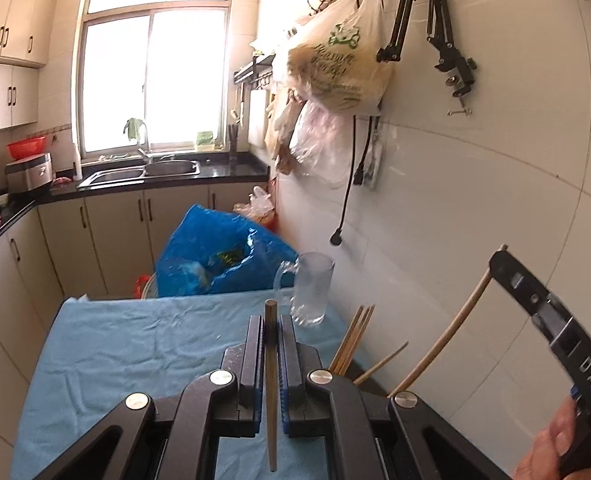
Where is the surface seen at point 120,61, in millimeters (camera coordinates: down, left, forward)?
(-1336, 1231, 1365)

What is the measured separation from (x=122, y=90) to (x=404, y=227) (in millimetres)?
2047

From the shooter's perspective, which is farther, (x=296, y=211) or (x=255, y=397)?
(x=296, y=211)

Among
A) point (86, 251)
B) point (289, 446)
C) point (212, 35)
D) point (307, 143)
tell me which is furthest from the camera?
point (212, 35)

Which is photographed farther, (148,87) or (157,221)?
(148,87)

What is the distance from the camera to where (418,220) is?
52.5 cm

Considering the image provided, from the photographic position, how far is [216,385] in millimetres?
71

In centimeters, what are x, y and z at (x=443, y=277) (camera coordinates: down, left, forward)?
(6.8, -28.6, 46.7)

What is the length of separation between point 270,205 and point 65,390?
3.744 feet

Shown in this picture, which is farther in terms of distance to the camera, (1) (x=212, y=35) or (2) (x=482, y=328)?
(1) (x=212, y=35)

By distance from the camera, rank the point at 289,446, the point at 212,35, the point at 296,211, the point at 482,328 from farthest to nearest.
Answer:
1. the point at 212,35
2. the point at 296,211
3. the point at 482,328
4. the point at 289,446

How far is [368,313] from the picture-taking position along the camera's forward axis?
360 mm

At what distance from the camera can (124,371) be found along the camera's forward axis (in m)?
0.40

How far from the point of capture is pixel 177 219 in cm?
143.9

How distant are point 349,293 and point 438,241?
0.38 metres

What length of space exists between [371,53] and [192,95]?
1668 millimetres

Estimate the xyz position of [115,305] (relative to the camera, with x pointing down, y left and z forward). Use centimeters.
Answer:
(15.8, 43.8, 54.7)

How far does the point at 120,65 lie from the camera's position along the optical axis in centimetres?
138.4

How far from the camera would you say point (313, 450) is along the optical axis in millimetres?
333

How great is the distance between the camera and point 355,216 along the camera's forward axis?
74.8cm

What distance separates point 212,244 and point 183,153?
3.912 feet

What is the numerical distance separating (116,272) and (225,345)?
133.3 centimetres

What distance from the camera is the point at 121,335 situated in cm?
47.2
